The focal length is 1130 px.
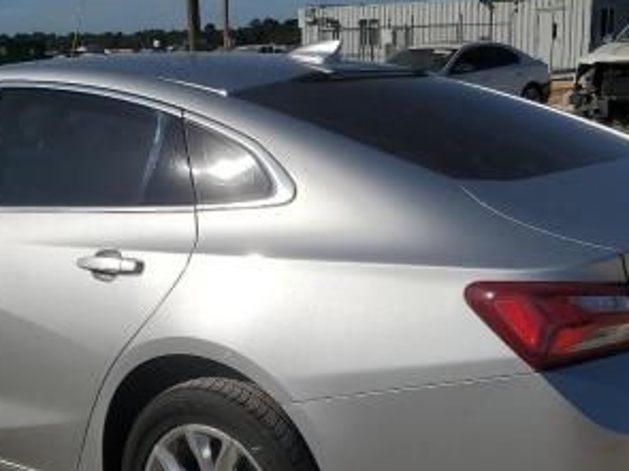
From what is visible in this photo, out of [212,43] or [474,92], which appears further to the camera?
[212,43]

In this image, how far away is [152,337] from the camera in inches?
116

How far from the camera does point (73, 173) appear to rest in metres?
3.43

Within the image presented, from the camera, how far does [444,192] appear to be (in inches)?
110

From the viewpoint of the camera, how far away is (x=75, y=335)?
3.16m

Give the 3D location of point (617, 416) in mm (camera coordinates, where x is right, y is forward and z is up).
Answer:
(641, 2433, -386)

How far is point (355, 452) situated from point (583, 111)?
12.6m

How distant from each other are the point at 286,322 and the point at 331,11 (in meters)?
44.0

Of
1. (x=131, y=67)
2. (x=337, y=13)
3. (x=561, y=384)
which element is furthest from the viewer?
(x=337, y=13)

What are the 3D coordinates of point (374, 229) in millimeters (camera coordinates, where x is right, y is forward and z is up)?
(141, 2733, 14)

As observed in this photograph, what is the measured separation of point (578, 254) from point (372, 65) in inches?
64.7

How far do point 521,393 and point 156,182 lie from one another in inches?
49.7

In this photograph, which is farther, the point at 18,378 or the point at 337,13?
the point at 337,13

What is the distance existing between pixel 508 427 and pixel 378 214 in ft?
2.01

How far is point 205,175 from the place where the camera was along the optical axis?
311 centimetres

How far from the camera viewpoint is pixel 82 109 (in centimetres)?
353

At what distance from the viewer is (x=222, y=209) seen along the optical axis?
2997mm

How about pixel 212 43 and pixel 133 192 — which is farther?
pixel 212 43

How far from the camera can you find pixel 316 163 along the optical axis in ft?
9.61

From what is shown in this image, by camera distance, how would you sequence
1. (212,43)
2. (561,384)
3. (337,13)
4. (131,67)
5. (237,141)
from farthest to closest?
(337,13) → (212,43) → (131,67) → (237,141) → (561,384)

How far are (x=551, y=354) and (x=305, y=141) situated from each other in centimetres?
91

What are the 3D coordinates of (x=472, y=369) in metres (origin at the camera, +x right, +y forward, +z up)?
(0.34, 2.49, -0.29)

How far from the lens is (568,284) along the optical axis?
2481mm
